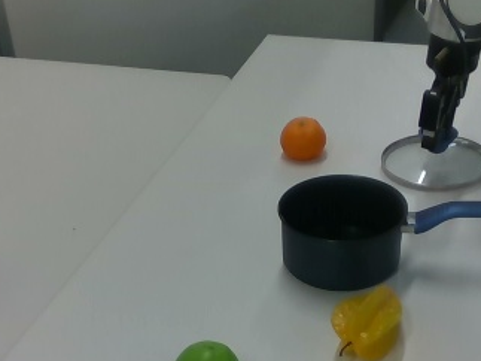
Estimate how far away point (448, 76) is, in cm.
131.2
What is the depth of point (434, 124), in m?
1.331
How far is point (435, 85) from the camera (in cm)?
132.6
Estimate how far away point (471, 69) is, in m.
1.311
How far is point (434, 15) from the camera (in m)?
1.278
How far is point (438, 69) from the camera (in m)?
1.314
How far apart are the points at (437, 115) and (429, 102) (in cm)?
2.3
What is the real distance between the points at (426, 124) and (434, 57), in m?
0.096
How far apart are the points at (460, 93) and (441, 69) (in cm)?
8.4
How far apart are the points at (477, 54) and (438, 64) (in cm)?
5.6
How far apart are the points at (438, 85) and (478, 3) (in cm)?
22.0
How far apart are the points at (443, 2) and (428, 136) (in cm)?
20.0
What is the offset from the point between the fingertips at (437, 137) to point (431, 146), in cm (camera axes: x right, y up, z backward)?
-1.9, -2.0, 4.0
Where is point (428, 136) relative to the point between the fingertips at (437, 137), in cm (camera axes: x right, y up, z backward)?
-2.5, -0.5, 4.8
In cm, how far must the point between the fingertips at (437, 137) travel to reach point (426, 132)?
5.8
